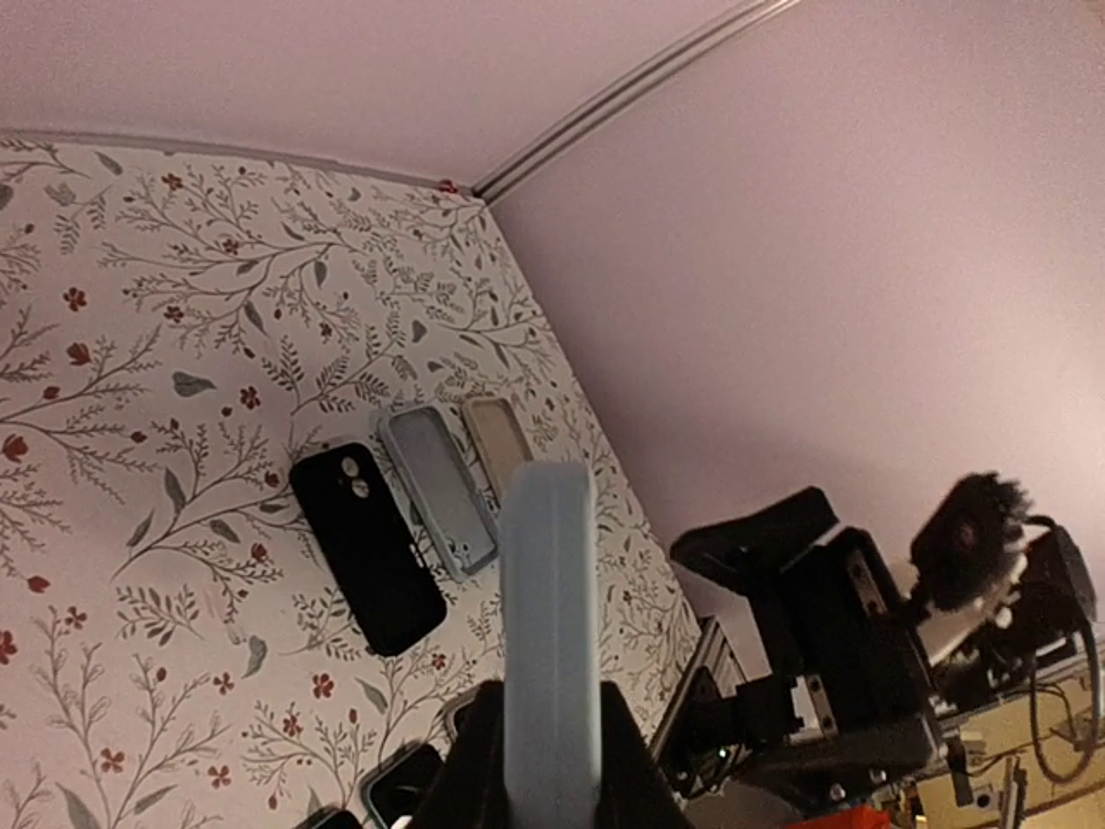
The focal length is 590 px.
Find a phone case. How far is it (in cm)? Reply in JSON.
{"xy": [446, 499], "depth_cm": 49.7}
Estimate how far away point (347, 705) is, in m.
0.33
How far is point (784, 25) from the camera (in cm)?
62.8
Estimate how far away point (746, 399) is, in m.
0.76
